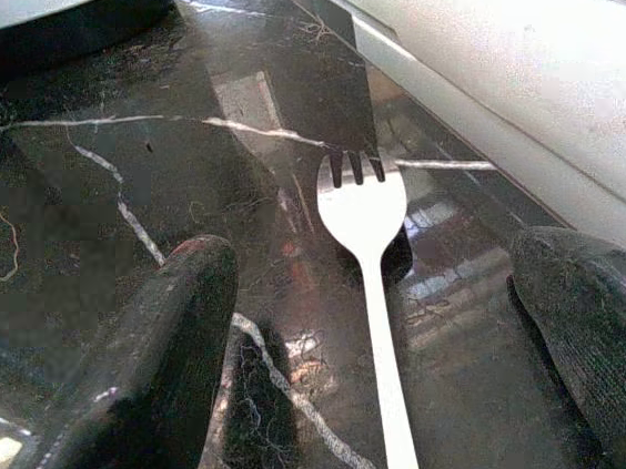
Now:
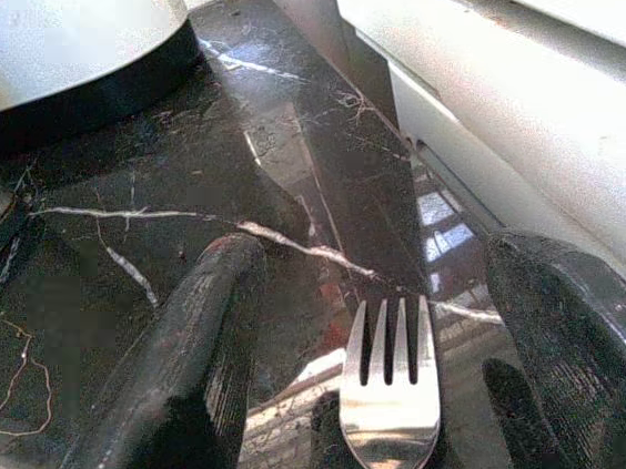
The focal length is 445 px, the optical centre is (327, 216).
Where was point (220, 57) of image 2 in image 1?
[191, 3]
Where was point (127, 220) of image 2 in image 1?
[95, 125]
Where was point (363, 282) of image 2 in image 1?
[313, 149]
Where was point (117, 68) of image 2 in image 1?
[89, 0]
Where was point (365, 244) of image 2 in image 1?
[318, 126]
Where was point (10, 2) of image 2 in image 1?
out of view
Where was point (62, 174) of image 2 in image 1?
[32, 97]
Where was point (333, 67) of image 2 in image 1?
[298, 6]
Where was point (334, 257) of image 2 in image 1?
[289, 136]
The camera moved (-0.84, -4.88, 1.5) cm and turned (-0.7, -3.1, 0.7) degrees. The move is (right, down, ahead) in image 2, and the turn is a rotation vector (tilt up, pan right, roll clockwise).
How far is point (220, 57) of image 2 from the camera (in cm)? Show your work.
In image 1: (191, 3)
Lens distortion: small
With the camera's turn undone = (191, 3) rotated by (0.7, 3.1, -0.7) degrees = (214, 1)
Parallax in y = 1 - 57 = -56 px
Pixels from centre = 1 - 216 = -215 px
Depth = (focal length * move down - pixels from centre * move ahead) / parallax = (445 * (-4.88) - (-215) * 1.5) / (-56) = (-2171.6 - (-322.5)) / (-56) = -1849.1 / (-56) = 33.0 cm
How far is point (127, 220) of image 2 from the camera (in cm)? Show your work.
In image 1: (95, 125)
Lens distortion: small
With the camera's turn undone = (95, 125) rotated by (0.7, 3.1, -0.7) degrees = (123, 124)
Parallax in y = 124 - 220 = -96 px
Pixels from centre = 124 - 216 = -92 px
Depth = (focal length * move down - pixels from centre * move ahead) / parallax = (445 * (-4.88) - (-92) * 1.5) / (-96) = (-2171.6 - (-138)) / (-96) = -2033.6 / (-96) = 21.2 cm
